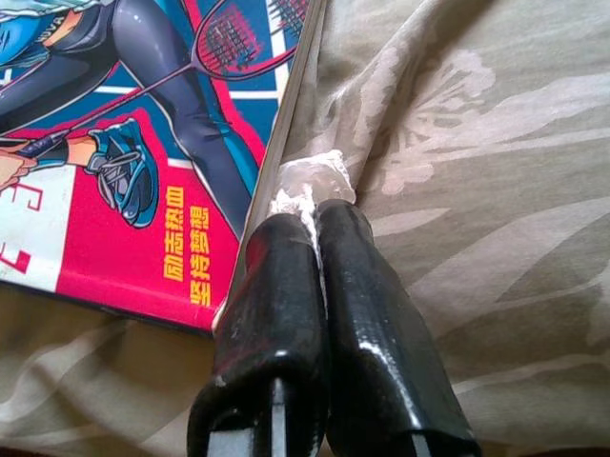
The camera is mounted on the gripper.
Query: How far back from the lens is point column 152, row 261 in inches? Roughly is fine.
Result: 4 in
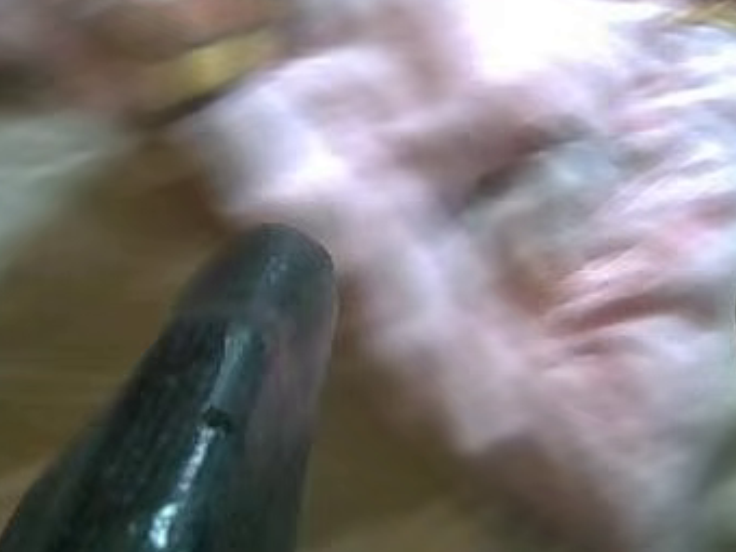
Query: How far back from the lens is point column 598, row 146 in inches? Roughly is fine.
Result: 11 in
